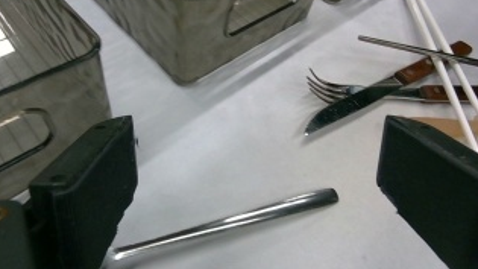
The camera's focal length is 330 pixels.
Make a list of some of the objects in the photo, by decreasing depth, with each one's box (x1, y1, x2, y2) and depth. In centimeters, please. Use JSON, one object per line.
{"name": "knife with wooden handle", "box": [305, 41, 472, 135], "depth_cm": 27.4}
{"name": "thin metal utensil", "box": [108, 188, 338, 261], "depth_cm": 20.0}

